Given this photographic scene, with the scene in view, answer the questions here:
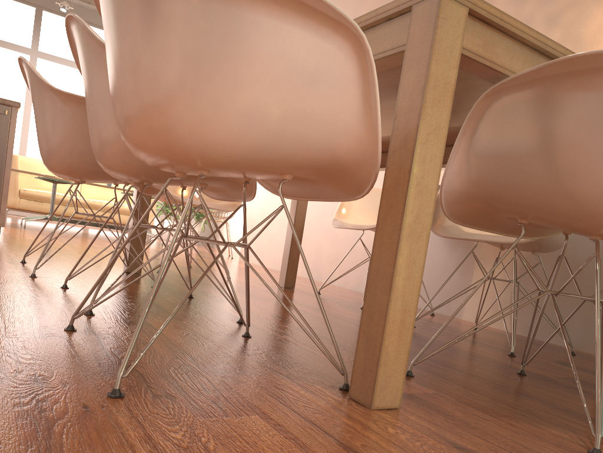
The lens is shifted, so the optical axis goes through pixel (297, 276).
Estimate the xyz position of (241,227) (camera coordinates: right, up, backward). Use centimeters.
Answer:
(-78, 69, -725)

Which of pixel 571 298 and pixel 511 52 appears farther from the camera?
pixel 571 298

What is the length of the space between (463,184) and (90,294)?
932mm

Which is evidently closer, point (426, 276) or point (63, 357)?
point (63, 357)

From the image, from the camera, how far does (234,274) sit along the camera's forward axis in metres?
3.62

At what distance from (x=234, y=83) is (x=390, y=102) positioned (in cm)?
91

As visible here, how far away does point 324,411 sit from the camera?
950mm

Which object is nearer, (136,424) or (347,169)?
(136,424)

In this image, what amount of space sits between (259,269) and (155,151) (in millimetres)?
3500

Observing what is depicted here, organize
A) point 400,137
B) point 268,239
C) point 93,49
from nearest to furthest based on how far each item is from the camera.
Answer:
point 400,137, point 93,49, point 268,239

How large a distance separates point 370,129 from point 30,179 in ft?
22.8

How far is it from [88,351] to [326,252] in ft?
10.5

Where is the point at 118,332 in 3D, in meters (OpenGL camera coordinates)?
(-0.46, -0.14, -1.32)

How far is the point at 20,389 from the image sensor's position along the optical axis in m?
0.82

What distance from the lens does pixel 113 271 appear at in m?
2.65

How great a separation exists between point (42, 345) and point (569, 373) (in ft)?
5.28

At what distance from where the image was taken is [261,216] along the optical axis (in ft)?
17.1

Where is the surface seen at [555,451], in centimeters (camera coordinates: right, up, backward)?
(46, -31, -93)

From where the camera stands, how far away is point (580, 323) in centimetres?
241

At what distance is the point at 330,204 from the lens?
4.21m

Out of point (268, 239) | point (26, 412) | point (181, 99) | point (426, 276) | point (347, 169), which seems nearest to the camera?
point (26, 412)

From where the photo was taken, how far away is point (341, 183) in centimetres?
113

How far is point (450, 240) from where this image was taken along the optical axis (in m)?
3.11
